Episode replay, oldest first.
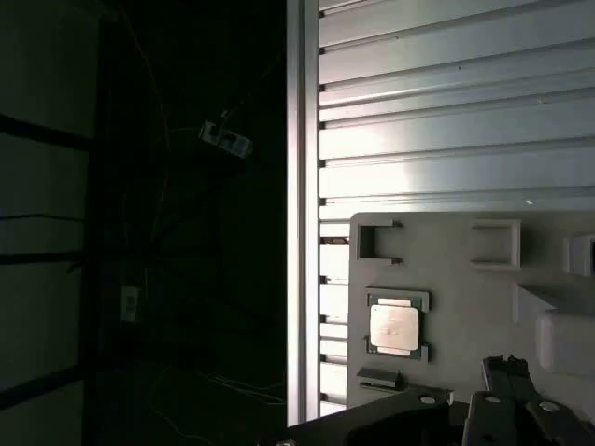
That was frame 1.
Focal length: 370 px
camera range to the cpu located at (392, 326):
302mm.
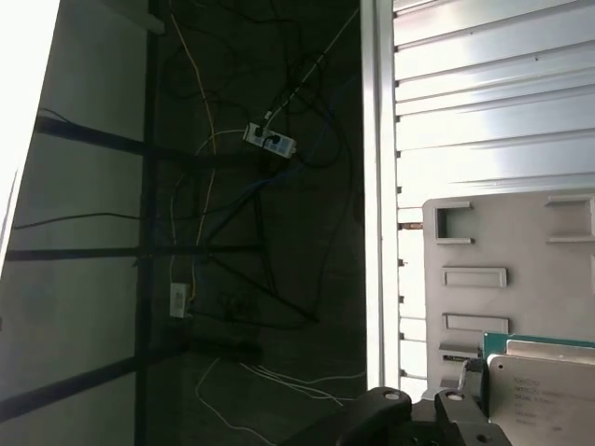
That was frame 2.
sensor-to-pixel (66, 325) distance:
1308mm.
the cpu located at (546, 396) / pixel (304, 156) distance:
1164mm.
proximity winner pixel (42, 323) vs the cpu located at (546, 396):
The cpu located at (546, 396).
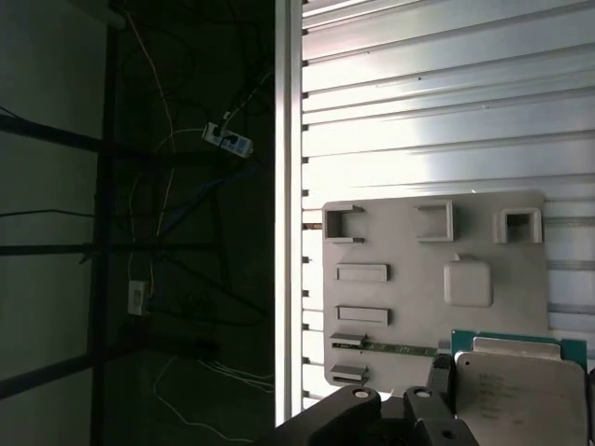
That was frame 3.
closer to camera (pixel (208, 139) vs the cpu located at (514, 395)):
The cpu located at (514, 395).
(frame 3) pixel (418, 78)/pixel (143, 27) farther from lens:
Pixel (143, 27).
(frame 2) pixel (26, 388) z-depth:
1180mm.
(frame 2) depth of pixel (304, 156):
1259mm.
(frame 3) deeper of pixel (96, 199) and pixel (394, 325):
Pixel (96, 199).
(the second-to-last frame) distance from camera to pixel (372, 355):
376mm.
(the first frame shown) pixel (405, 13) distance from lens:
333mm.
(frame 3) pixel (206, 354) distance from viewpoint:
1354mm.
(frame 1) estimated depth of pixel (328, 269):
346mm.
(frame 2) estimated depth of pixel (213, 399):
1348mm.
